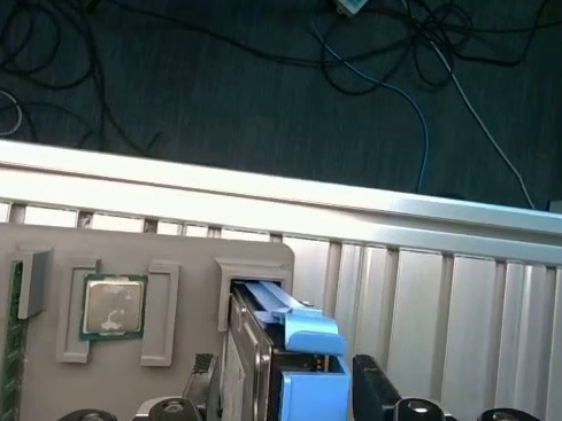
For this image, determine the depth of the processor chip at [116, 306]. (Unit: cm) Reply in plain English.
Seen from the camera, the processor chip at [116, 306] lies at a depth of 26.1 centimeters.
depth of the disk at [293, 373]
(Unit: cm) Reply in plain English.
Seen from the camera, the disk at [293, 373] lies at a depth of 13.5 centimeters.
From this vantage point, how far off is the grey holder tray at [128, 246], in cm? Reply in plain English.
Seen from the camera, the grey holder tray at [128, 246] lies at a depth of 27.1 centimeters.
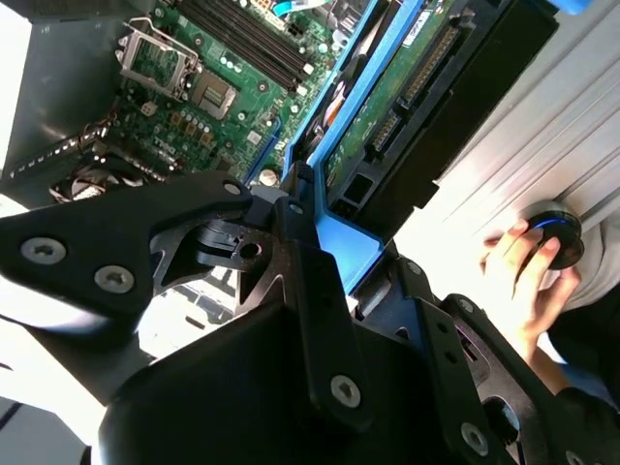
For this image, determine the depth of the disk at [393, 101]. (Unit: cm) Reply in plain English.
Seen from the camera, the disk at [393, 101] lies at a depth of 11.8 centimeters.
depth of the black knob at [560, 237]
(Unit: cm) Reply in plain English.
Seen from the camera, the black knob at [560, 237] lies at a depth of 39.8 centimeters.
From this vantage point, how far off is the surface at [325, 366], in cm? Reply in plain English.
Seen from the camera, the surface at [325, 366] lies at a depth of 6.8 centimeters.
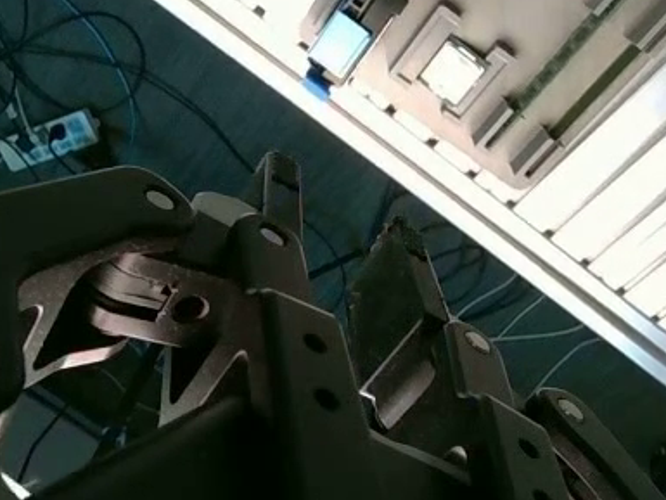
For this image, determine the depth of the disk at [355, 23]. (Unit: cm) Reply in plain English.
Seen from the camera, the disk at [355, 23] lies at a depth of 33.8 centimeters.
depth of the surface at [239, 83]
(Unit: cm) Reply in plain English.
Seen from the camera, the surface at [239, 83] lies at a depth of 136.3 centimeters.
From this vantage point, how far off is the surface at [132, 71], in cm? Reply in plain English.
Seen from the camera, the surface at [132, 71] lies at a depth of 136.2 centimeters.
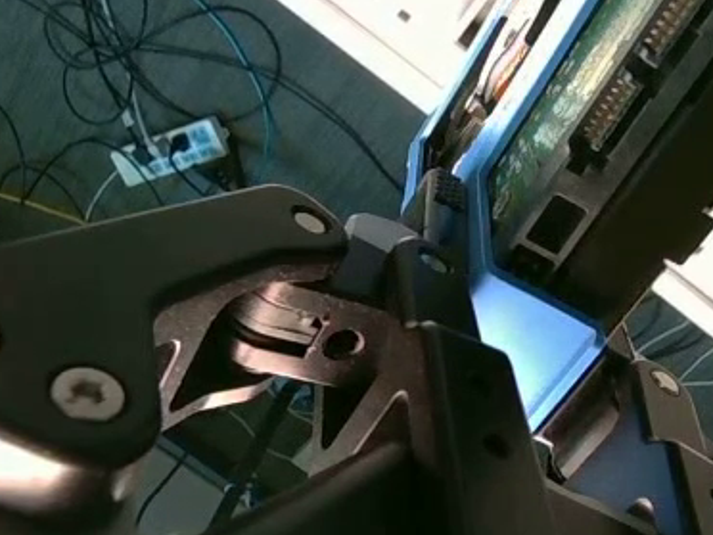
For this image, determine the depth of the surface at [121, 238]. (Unit: cm) Reply in plain English.
Seen from the camera, the surface at [121, 238] lies at a depth of 9.4 centimeters.
depth of the disk at [641, 31]
(Unit: cm) Reply in plain English.
Seen from the camera, the disk at [641, 31] lies at a depth of 11.9 centimeters.
From this vantage point, how far off is the surface at [631, 248], in cm? Reply in plain English.
Seen from the camera, the surface at [631, 248] lies at a depth of 12.9 centimeters.
